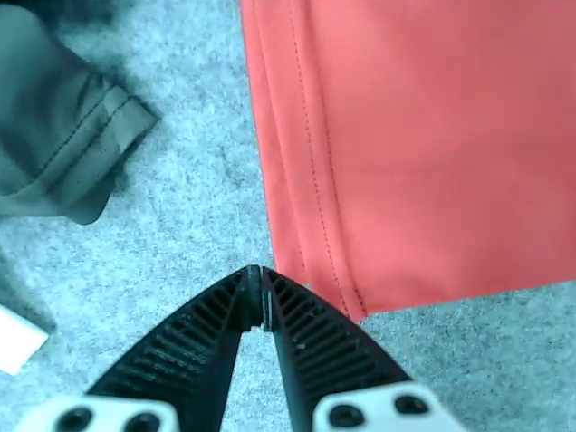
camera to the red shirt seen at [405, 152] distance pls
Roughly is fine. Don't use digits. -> One hundred sixty-one millimetres.
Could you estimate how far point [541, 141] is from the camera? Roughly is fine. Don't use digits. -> One hundred sixty-three millimetres.
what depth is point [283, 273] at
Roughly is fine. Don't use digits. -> One hundred seventy-four millimetres.
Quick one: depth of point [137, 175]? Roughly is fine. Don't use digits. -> One hundred sixty-three millimetres.
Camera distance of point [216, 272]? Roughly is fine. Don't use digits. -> One hundred seventy-seven millimetres.
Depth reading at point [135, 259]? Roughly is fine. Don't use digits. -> One hundred seventy-four millimetres.
